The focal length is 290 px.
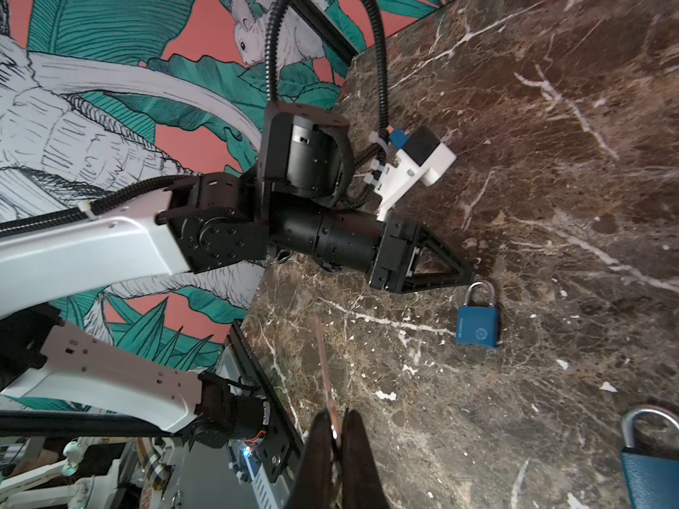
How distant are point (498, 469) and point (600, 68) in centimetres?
36.1

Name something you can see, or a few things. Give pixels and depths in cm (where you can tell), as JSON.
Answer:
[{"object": "blue-bodied padlock", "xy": [477, 328], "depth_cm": 27.4}, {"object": "thin silver key", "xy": [323, 361]}]

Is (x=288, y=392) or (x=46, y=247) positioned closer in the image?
(x=46, y=247)

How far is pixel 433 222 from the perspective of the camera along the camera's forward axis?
1.225ft

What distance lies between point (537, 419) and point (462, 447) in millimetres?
70

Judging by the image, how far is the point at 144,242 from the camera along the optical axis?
8.76 inches

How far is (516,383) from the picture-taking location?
0.811 feet

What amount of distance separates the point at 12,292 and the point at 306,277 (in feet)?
1.297

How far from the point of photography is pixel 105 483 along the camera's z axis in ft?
3.261

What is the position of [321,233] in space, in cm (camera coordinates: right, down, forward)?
(-1.7, -1.8, 26.8)

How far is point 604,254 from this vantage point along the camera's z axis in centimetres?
23.4

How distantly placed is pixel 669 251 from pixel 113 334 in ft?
2.843

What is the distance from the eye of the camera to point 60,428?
568 millimetres

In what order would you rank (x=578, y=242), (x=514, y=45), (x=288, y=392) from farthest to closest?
(x=288, y=392)
(x=514, y=45)
(x=578, y=242)

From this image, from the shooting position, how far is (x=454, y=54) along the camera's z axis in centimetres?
45.2

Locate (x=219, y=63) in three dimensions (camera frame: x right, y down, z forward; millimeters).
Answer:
(-261, -387, 627)

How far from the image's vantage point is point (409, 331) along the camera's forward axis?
0.345 metres

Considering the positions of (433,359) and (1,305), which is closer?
(1,305)
